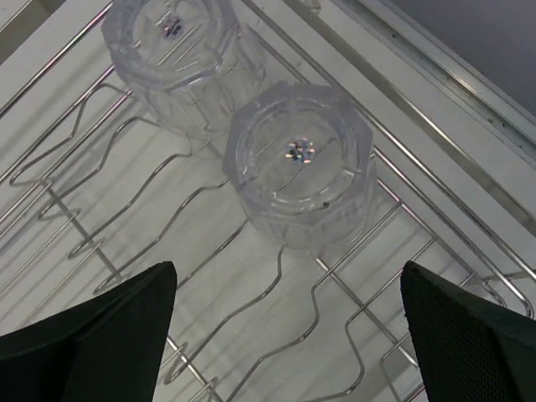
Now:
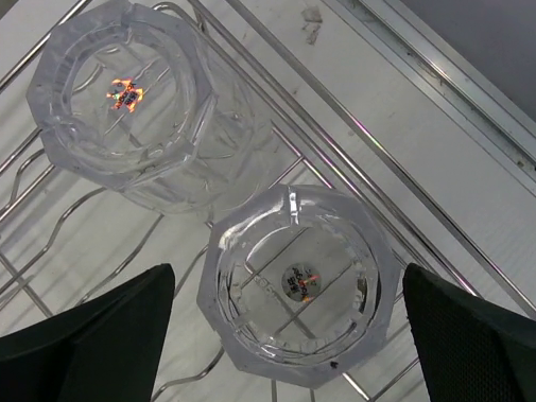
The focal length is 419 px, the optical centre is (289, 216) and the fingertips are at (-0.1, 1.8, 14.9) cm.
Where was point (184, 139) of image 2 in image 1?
[213, 52]
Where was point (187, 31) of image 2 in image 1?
out of view
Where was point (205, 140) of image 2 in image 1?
[229, 57]
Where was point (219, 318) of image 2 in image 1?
[239, 178]
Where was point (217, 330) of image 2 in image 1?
[236, 188]
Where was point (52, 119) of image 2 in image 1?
[118, 44]
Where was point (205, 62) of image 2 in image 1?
[230, 3]
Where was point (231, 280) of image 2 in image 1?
[247, 150]
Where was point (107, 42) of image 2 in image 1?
out of view
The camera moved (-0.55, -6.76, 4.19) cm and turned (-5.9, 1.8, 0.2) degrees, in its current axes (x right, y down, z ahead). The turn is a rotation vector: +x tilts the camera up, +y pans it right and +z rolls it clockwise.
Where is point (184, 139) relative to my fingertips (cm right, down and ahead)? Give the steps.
Match in image 1: (213, 52)
Lens distortion: small
Without the rotation = (213, 52) rotated by (5.9, -1.8, -0.2) degrees = (195, -1)
Shift in y = -1 - 139 = -140 px
Pixels from centre = -1 - 216 = -217 px
Depth = (focal length × move down - pixels from centre × move ahead) / shift = (419 × (-6.76) - (-217) × 4.19) / (-140) = (-2832.44 - (-909.23)) / (-140) = -1923.21 / (-140) = 13.7 cm
Right of the camera = (x - centre x) × depth / focal length = (184 - 289) × 13.7 / 419 = -3.4 cm
Down from the camera = (y - centre y) × depth / focal length = (139 - 216) × 13.7 / 419 = -2.5 cm
From the fingertips = (right, down, depth) - fingertips = (-3.4, -2.5, 13.7) - (-0.1, 1.8, 14.9) = (-3.3, -4.3, -1.2) cm
Between the fingers? no
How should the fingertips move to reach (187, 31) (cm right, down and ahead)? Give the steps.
Match in image 1: out of view, so can't triangulate
Depth by eye ≈ 14.0 cm
Right of the camera ≈ -3.5 cm
Down from the camera ≈ -6.3 cm
From the fingertips = (right, down, depth) - fingertips = (-3.5, -6.3, 14.0) - (-0.1, 1.8, 14.9) = (-3.4, -8.1, -0.9) cm
Between the fingers? no
